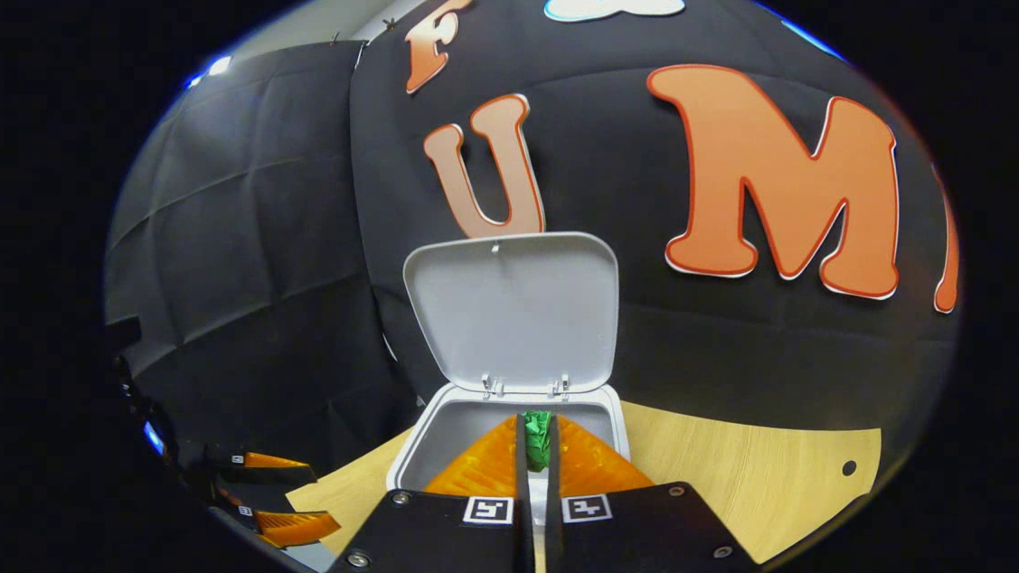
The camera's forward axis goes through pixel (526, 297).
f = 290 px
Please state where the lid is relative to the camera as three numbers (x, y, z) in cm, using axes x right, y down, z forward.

(-1.1, -0.5, 23.2)

